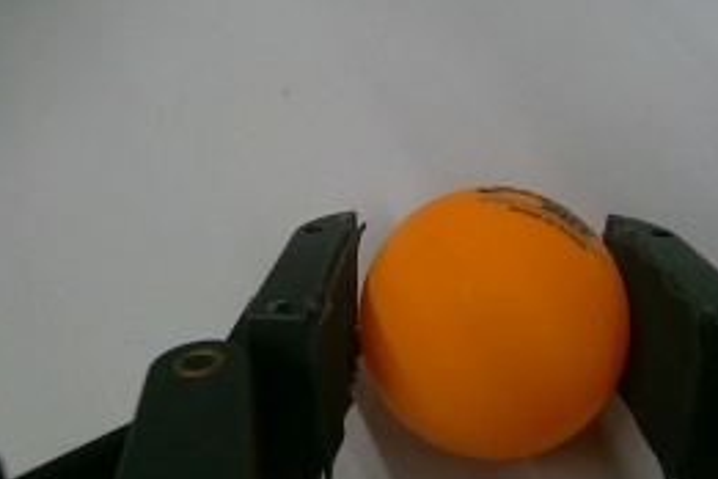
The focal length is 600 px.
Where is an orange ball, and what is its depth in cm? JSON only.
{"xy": [493, 323], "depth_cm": 6.8}
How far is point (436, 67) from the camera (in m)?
0.141
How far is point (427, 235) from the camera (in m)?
0.074
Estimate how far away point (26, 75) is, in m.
0.148
